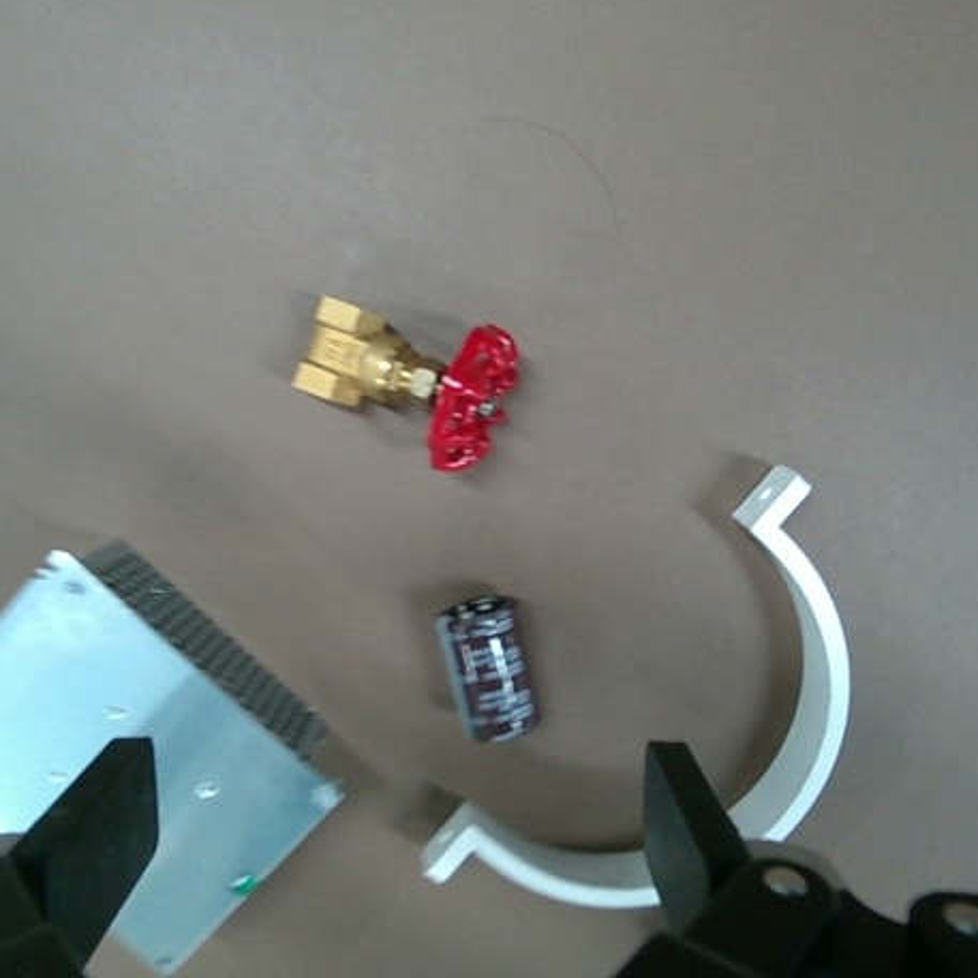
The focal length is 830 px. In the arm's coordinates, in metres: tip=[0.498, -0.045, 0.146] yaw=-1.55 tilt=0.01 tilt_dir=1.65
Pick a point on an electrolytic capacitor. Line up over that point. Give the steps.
Electrolytic capacitor: pixel (489, 666)
Where the gripper would land: (428, 599)
Gap right in the image ≈ 0.022 m
Gap up in the image ≈ -0.018 m
Image right, in the arm's axes = (cos(yaw), sin(yaw)) = (cos(-1.55), sin(-1.55)) = (0.021, -1.000)
Image up, in the arm's axes = (-sin(yaw), cos(yaw)) = (1.000, 0.021)
Move = gap right * image right + gap up * image up = 0.022 * (0.021, -1.000) + (-0.018) * (1.000, 0.021) = (-0.018, -0.022) m
Target = tip + move = (0.498, -0.045) + (-0.018, -0.022) = (0.480, -0.067) m
Length of the move = sqrt((-0.018)^2 + (-0.022)^2) = 0.028 m
Lined up already (within 0.02 m)? 0.028 >= 0.02, so no
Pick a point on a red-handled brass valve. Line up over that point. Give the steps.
Red-handled brass valve: pixel (401, 375)
Where the gripper would land: (428, 599)
Gap right in the image ≈ -0.006 m
Gap up in the image ≈ 0.085 m
Image right, in the arm's axes = (cos(yaw), sin(yaw)) = (cos(-1.55), sin(-1.55)) = (0.021, -1.000)
Image up, in the arm's axes = (-sin(yaw), cos(yaw)) = (1.000, 0.021)
Move = gap right * image right + gap up * image up = -0.006 * (0.021, -1.000) + 0.085 * (1.000, 0.021) = (0.085, 0.008) m
Target = tip + move = (0.498, -0.045) + (0.085, 0.008) = (0.583, -0.037) m
Length of the move = sqrt(0.085^2 + 0.008^2) = 0.085 m
Lined up already (within 0.02 m)? 0.085 >= 0.02, so no
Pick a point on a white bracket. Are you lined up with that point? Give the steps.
White bracket: pixel (810, 658)
Where the gripper would land: (428, 599)
Gap right in the image ≈ 0.143 m
Gap up in the image ≈ -0.023 m
Image right, in the arm's axes = (cos(yaw), sin(yaw)) = (cos(-1.55), sin(-1.55)) = (0.021, -1.000)
Image up, in the arm's axes = (-sin(yaw), cos(yaw)) = (1.000, 0.021)
Move = gap right * image right + gap up * image up = 0.143 * (0.021, -1.000) + (-0.023) * (1.000, 0.021) = (-0.020, -0.143) m
Target = tip + move = (0.498, -0.045) + (-0.020, -0.143) = (0.478, -0.188) m
Length of the move = sqrt((-0.020)^2 + (-0.143)^2) = 0.144 m
Lined up (within 0.02 m)? 0.144 >= 0.02, so no
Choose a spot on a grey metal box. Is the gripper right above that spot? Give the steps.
Grey metal box: pixel (167, 707)
Where the gripper would land: (428, 599)
Gap right in the image ≈ -0.091 m
Gap up in the image ≈ -0.027 m
Image right, in the arm's axes = (cos(yaw), sin(yaw)) = (cos(-1.55), sin(-1.55)) = (0.021, -1.000)
Image up, in the arm's axes = (-sin(yaw), cos(yaw)) = (1.000, 0.021)
Move = gap right * image right + gap up * image up = -0.091 * (0.021, -1.000) + (-0.027) * (1.000, 0.021) = (-0.029, 0.090) m
Target = tip + move = (0.498, -0.045) + (-0.029, 0.090) = (0.469, 0.045) m
Length of the move = sqrt((-0.029)^2 + 0.090^2) = 0.095 m
Lined up (within 0.02 m)? 0.095 >= 0.02, so no
